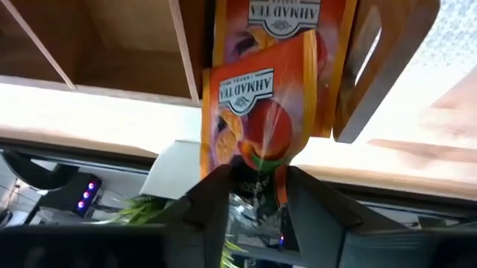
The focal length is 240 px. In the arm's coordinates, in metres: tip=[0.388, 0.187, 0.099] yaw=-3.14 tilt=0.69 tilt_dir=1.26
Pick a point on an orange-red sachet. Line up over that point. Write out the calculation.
Orange-red sachet: at (256, 112)
Going straight down, the gripper lands at: (262, 178)
Error right in the picture ≈ -0.008 m
Error up in the picture ≈ 0.026 m
Picture right, in the arm's axes = (cos(yaw), sin(yaw)) = (cos(-3.14), sin(-3.14)) = (-1.000, -0.002)
Picture up, in the arm's axes = (-sin(yaw), cos(yaw)) = (0.002, -1.000)
Move = error right × picture right + error up × picture up = -0.008 × (-1.000, -0.002) + 0.026 × (0.002, -1.000) = (0.008, -0.026) m
Target = tip + move = (0.388, 0.187) + (0.008, -0.026) = (0.396, 0.161) m
Length of the move = √(0.008² + (-0.026)²) = 0.027 m
Lined up before the move (within 0.02 m)? 0.027 ≥ 0.02, so no
